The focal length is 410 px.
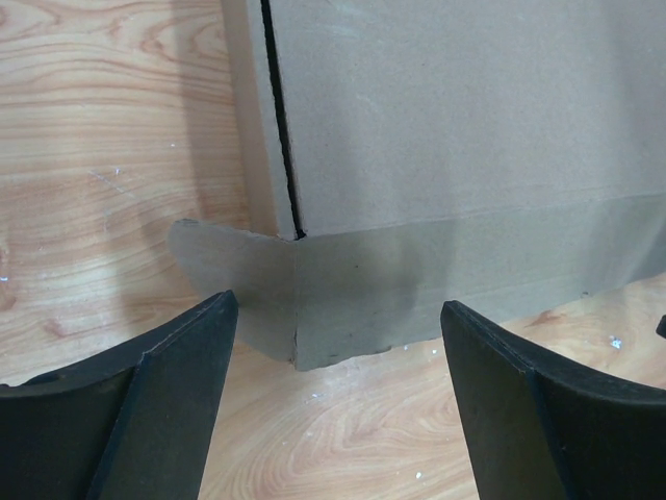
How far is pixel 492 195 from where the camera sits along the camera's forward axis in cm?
15.3

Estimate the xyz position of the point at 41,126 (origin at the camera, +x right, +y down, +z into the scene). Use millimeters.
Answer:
(-120, -51, 161)

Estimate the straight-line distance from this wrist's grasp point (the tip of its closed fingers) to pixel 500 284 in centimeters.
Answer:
7.5

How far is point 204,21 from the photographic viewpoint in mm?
184

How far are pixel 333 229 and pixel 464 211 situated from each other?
2.05 inches

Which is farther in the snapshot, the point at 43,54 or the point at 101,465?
the point at 43,54

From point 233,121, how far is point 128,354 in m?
0.130

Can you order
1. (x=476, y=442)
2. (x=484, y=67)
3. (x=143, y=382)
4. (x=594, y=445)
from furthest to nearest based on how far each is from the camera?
(x=484, y=67) > (x=476, y=442) > (x=143, y=382) > (x=594, y=445)

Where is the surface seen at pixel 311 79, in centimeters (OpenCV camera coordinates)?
(-0.9, -5.7, 13.2)

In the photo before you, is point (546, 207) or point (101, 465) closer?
point (101, 465)

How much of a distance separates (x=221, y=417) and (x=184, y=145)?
0.123 meters

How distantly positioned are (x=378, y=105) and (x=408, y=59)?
0.024 metres

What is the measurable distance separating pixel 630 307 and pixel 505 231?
189mm

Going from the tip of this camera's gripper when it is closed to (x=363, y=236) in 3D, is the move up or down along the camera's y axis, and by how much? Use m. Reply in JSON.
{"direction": "up", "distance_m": 0.024}

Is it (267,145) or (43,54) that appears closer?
(267,145)

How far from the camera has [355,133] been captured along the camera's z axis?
0.136 metres

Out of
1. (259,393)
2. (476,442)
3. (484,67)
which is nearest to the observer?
(476,442)

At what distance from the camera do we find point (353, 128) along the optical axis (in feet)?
0.444

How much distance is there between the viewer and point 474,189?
15.1 cm

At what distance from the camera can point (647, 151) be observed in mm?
190

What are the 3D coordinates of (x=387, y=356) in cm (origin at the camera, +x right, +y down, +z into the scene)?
(2.5, 5.4, 21.3)

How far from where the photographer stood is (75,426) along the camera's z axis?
0.200 feet

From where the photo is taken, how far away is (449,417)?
226 mm

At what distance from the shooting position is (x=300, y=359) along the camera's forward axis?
15.0 centimetres

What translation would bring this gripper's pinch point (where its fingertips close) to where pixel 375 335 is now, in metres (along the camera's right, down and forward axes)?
(0.015, 0.013, 0.009)

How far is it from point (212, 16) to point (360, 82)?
0.096m

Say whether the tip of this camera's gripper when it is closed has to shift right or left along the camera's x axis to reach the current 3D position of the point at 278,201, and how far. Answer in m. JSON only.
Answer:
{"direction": "left", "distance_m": 0.018}
